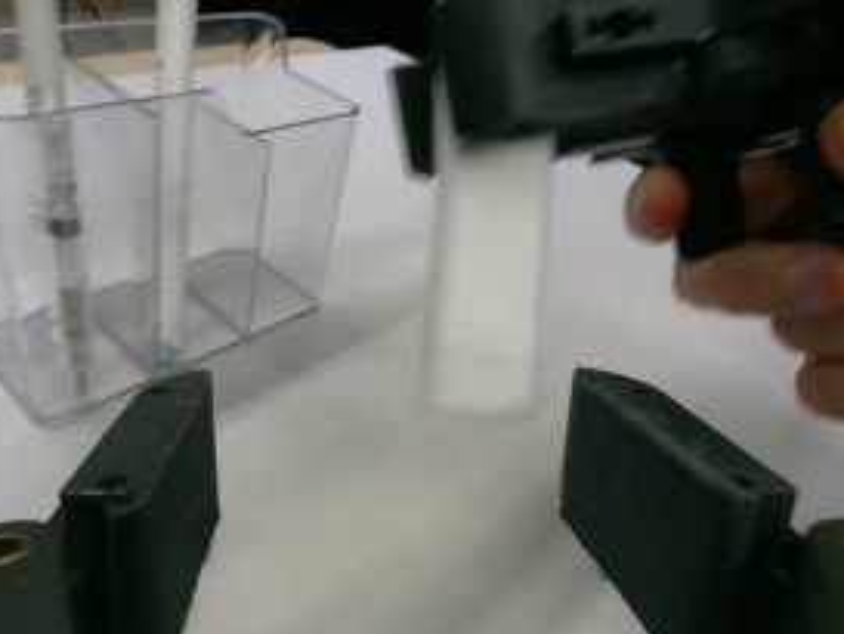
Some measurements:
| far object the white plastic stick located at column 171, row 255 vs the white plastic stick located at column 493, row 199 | The white plastic stick located at column 171, row 255 |
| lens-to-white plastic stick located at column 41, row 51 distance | 193 mm |
